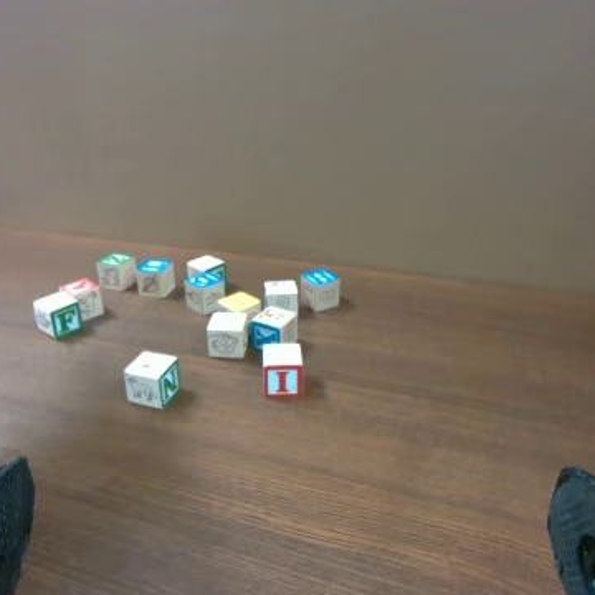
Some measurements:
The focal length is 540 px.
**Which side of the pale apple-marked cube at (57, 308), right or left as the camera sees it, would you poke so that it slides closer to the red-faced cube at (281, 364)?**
Left

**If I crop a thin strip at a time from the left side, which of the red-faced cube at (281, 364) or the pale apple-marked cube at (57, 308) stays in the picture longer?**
The red-faced cube

